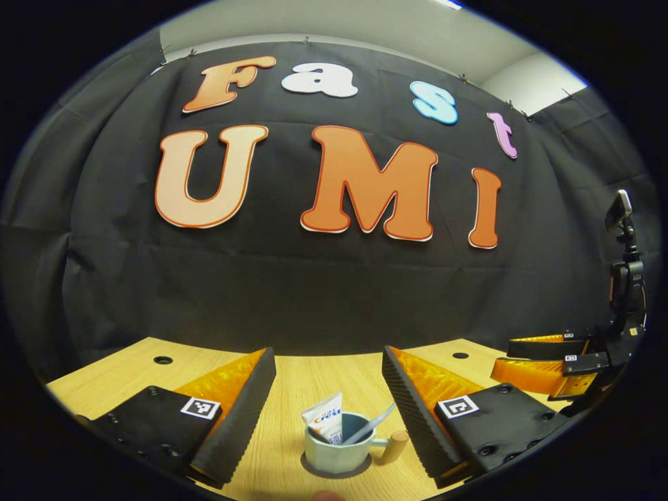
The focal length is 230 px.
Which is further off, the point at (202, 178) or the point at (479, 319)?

the point at (479, 319)

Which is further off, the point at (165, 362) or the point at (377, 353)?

the point at (377, 353)

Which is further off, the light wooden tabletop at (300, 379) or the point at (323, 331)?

the point at (323, 331)

